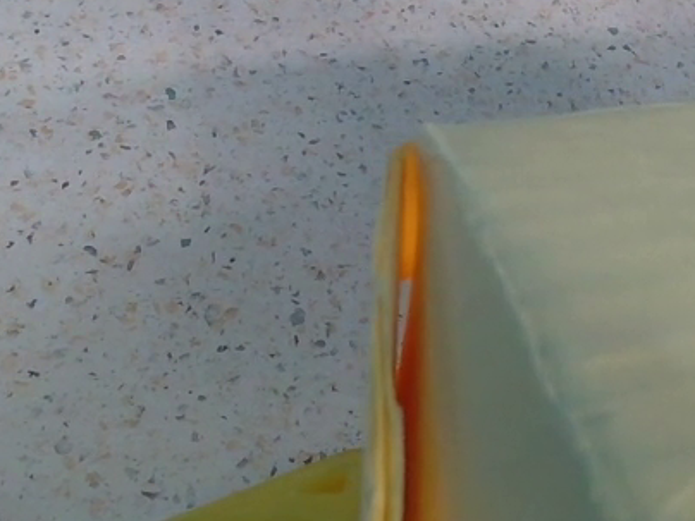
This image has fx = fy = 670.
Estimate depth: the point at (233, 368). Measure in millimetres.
184
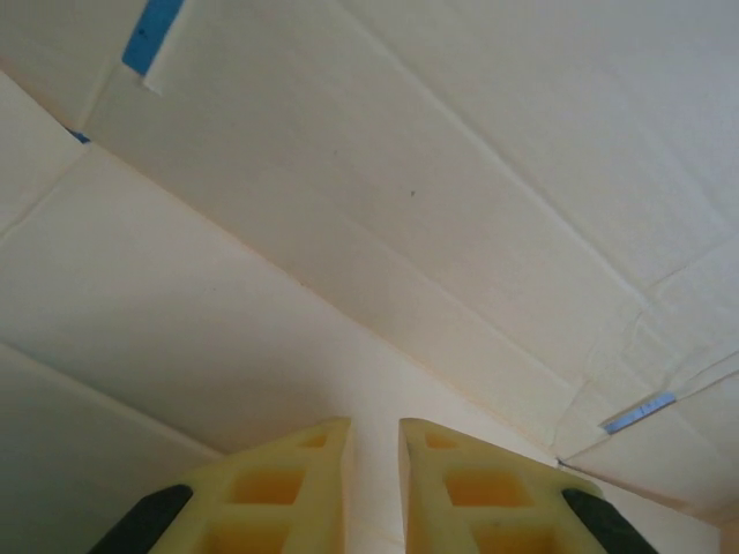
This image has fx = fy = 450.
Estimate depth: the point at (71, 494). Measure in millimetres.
72
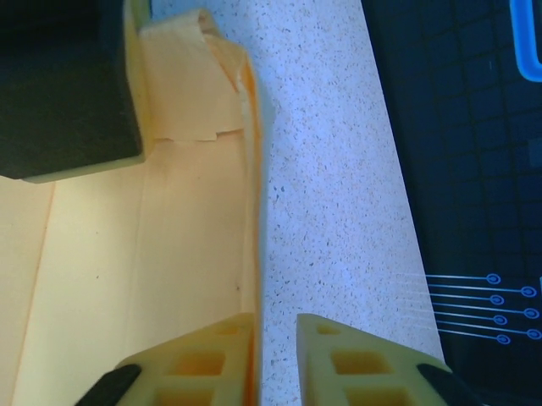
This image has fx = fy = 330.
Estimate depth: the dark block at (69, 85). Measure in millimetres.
61
